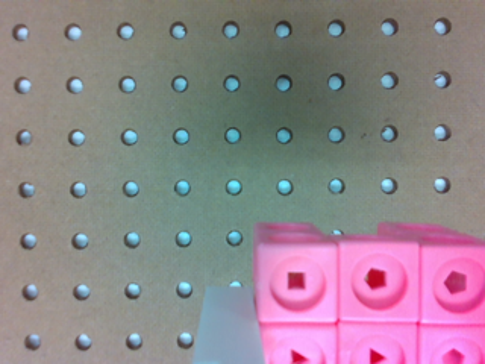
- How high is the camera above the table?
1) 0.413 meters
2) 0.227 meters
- 2
